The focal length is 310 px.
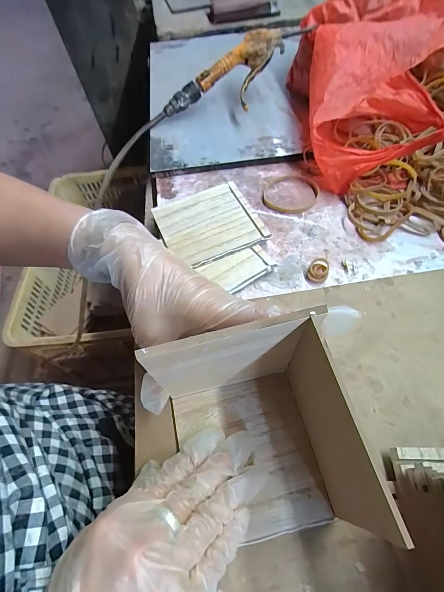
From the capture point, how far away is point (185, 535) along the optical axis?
0.173 metres

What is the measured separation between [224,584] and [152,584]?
2.93 inches

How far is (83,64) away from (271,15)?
0.617 metres

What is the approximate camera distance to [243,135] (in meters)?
0.432

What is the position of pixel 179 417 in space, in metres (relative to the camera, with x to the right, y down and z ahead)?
(-0.034, 0.098, 0.246)

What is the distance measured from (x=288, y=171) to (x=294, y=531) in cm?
38.6

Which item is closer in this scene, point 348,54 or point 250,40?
point 348,54

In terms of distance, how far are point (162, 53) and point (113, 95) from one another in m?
0.468

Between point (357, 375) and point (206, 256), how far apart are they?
18.2cm

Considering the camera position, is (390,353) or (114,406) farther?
(114,406)

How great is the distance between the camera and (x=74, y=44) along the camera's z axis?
0.924m

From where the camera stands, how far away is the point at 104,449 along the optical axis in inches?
11.37

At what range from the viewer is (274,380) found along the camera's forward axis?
257 millimetres

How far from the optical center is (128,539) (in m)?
0.159

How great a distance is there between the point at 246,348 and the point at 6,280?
133.0 centimetres

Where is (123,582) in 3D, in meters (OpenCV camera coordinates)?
(-0.047, 0.137, 0.146)

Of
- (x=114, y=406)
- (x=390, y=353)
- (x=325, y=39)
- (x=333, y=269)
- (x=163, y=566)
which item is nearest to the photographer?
(x=163, y=566)

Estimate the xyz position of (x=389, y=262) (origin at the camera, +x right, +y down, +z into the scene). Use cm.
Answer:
(17.5, -3.5, 32.0)

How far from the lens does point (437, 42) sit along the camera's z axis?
1.202 feet

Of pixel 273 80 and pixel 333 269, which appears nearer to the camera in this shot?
pixel 333 269

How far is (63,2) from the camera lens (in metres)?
0.799

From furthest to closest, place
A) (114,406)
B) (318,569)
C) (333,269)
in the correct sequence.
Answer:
1. (114,406)
2. (333,269)
3. (318,569)

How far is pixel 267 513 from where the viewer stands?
21.1 centimetres
